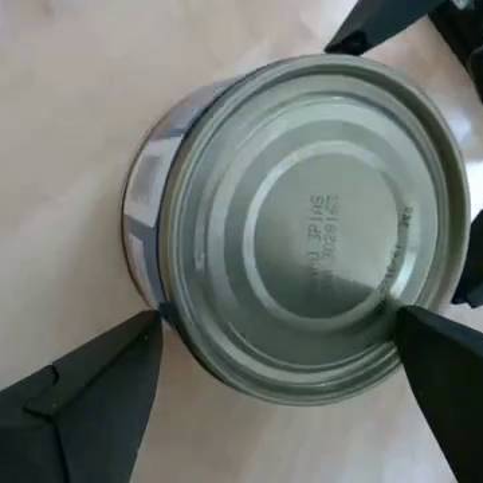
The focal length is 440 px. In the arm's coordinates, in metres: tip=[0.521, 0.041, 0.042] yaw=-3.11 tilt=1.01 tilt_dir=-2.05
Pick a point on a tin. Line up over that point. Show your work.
Tin: pixel (295, 220)
Spot straight below the gripper: (278, 322)
Error right in the picture ~ -0.007 m, after correcting for the viewing angle (in raw pixels, the point is right of the landing spot)
Error up in the picture ~ 0.019 m
Picture right, in the arm's axes = (cos(yaw), sin(yaw)) = (cos(-3.11), sin(-3.11)) = (-1.000, -0.032)
Picture up, in the arm's axes = (-sin(yaw), cos(yaw)) = (0.032, -1.000)
Move = error right * picture right + error up * picture up = -0.007 * (-1.000, -0.032) + 0.019 * (0.032, -1.000) = (0.008, -0.019) m
Goal = tip + move = (0.521, 0.041) + (0.008, -0.019) = (0.529, 0.022) m
Length of the move = sqrt(0.008**2 + (-0.019)**2) = 0.021 m
Lined up to begin with (within 0.02 m)? 0.021 >= 0.02, so no
